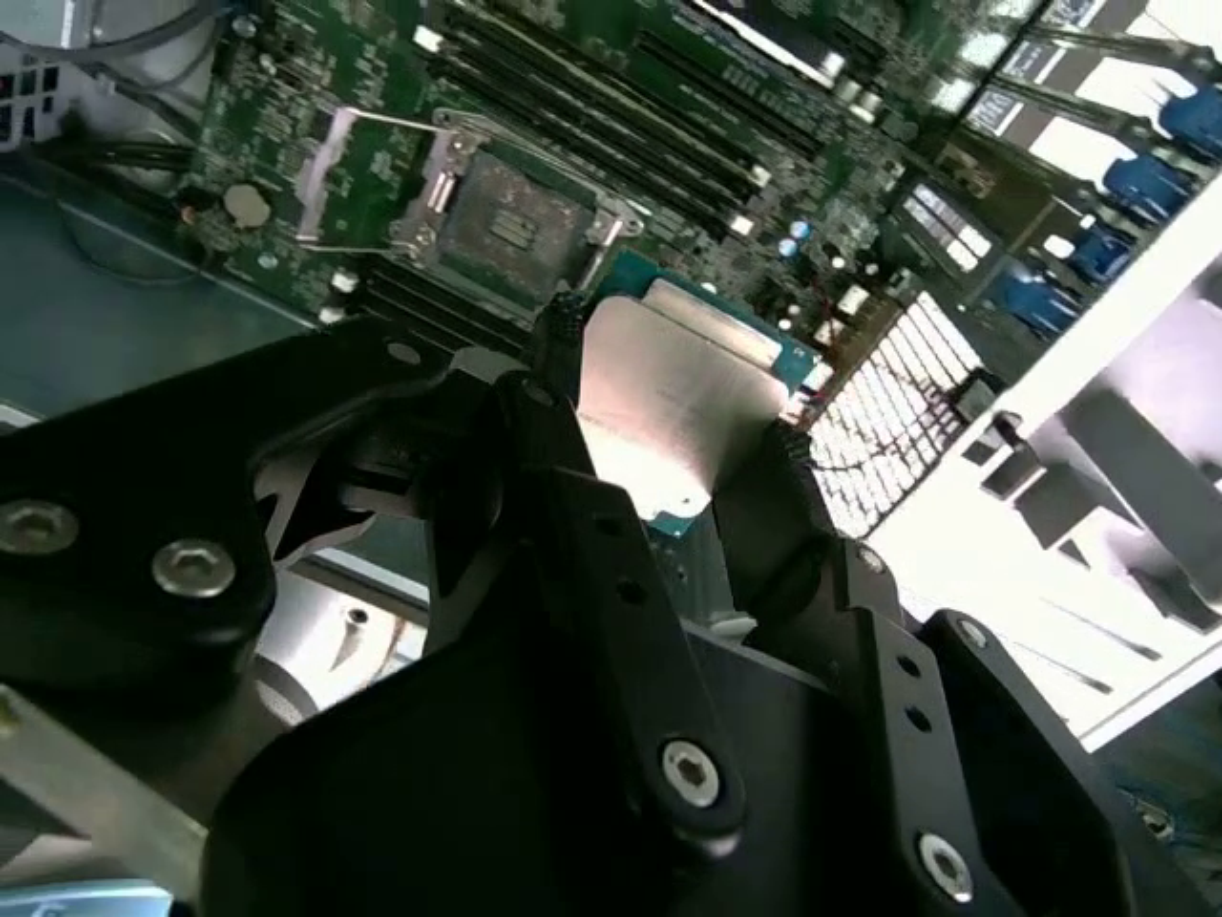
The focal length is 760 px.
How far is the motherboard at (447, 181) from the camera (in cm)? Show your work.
True size ~ 32.9 cm
Edges: (186, 181), (909, 181)
Size in the image = 909 - 186 = 723 px
Depth = focal length * true size / size in the image = 760 * 32.9 / 723 = 34.6 cm
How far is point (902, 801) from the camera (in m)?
0.070
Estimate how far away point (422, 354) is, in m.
0.108
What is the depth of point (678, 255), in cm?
35.0
